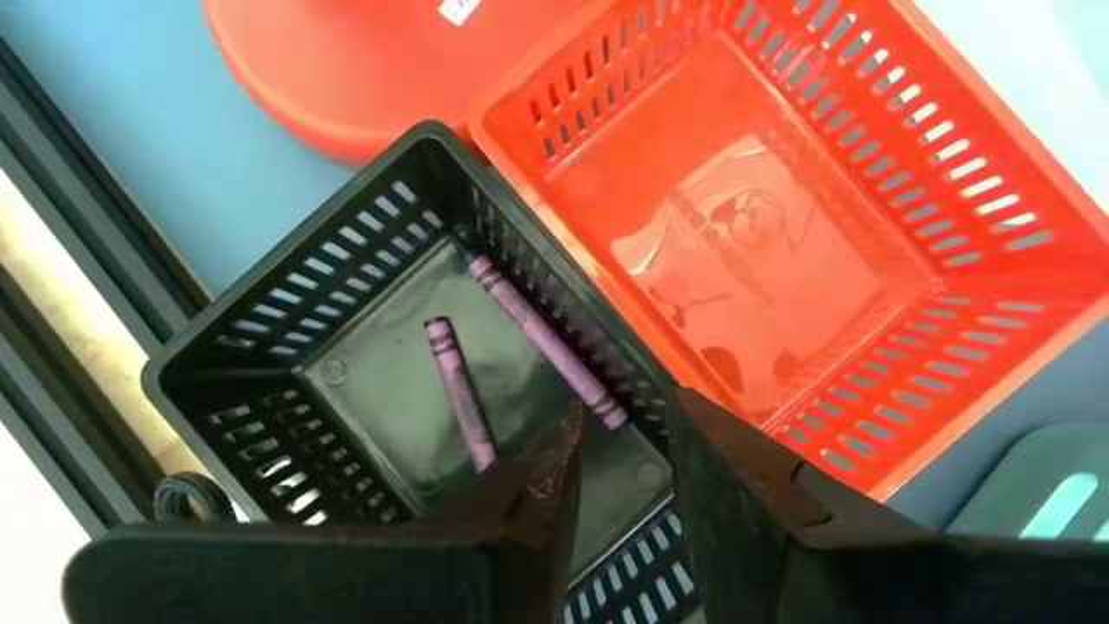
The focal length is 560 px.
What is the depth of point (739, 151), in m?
0.205
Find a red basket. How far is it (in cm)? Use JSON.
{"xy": [829, 227], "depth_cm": 20.3}
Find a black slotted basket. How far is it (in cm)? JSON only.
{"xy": [279, 448], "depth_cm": 17.7}
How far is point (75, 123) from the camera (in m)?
0.214
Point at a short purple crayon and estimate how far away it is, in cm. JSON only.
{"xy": [503, 292], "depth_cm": 20.1}
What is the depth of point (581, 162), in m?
0.205
